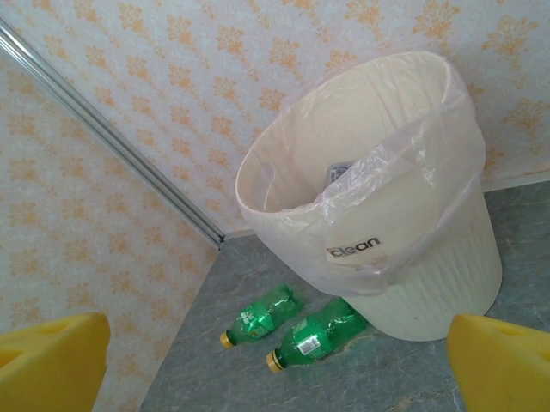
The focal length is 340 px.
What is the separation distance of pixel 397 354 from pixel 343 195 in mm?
317

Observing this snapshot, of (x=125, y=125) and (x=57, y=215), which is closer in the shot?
(x=57, y=215)

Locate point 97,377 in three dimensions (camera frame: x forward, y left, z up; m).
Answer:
(0.088, 0.048, -0.046)

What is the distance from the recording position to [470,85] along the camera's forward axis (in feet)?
1.600

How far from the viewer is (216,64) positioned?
60.0 cm

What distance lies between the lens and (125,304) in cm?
78.0

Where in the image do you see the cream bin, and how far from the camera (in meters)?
(430, 258), 0.335 meters

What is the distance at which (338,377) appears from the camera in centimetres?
48.8

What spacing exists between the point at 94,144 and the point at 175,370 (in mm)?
548

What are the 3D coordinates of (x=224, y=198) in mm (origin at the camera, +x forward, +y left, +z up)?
(888, 142, 12)

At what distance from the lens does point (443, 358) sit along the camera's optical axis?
0.423 metres

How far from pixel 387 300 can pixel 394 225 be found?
5.35 inches

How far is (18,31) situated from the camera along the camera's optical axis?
0.686 metres

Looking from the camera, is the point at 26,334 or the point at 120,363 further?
the point at 120,363

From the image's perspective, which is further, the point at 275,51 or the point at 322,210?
the point at 275,51

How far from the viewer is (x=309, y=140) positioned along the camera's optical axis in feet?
1.672

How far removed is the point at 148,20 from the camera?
57.6 cm

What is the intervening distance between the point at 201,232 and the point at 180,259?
0.349 feet
